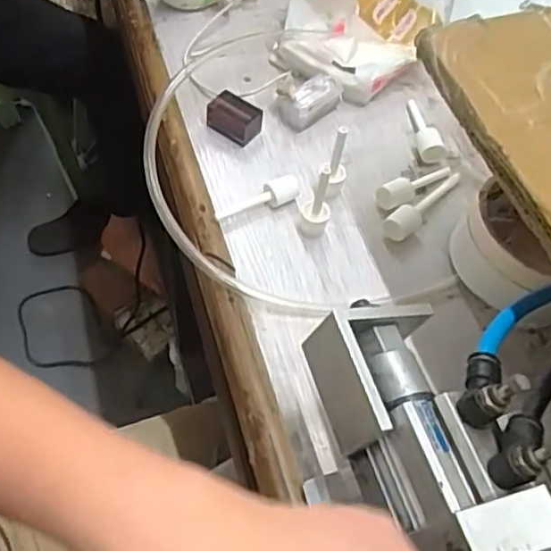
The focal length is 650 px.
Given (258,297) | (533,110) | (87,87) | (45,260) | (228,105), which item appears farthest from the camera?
(45,260)

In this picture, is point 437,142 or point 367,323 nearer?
point 367,323

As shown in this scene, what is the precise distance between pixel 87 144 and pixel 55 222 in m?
0.21

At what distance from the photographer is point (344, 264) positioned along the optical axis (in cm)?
45.4

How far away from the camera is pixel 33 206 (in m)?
1.29

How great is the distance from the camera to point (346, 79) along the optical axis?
522mm

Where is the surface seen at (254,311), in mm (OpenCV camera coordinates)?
(-15, 22, 432)

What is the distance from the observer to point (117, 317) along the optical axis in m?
1.15

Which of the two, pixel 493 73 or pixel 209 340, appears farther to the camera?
pixel 209 340

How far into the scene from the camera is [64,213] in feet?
4.11

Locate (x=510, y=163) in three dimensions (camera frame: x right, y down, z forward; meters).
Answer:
(0.108, -0.054, 0.320)

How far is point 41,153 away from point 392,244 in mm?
1123

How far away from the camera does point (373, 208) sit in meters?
0.48

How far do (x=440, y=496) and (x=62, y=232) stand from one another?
3.584 ft

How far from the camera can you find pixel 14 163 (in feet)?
4.61

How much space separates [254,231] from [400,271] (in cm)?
10.3

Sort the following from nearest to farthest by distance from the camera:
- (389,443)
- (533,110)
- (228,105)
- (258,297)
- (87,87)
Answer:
(389,443) → (533,110) → (258,297) → (228,105) → (87,87)

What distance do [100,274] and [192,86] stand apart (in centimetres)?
73.8

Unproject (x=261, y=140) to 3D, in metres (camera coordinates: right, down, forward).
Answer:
(-0.012, -0.108, 0.511)

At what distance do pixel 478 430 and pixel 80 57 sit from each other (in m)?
0.76

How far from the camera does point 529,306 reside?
346mm

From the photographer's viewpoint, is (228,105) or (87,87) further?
(87,87)

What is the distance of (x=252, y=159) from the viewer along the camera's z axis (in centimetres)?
50.7
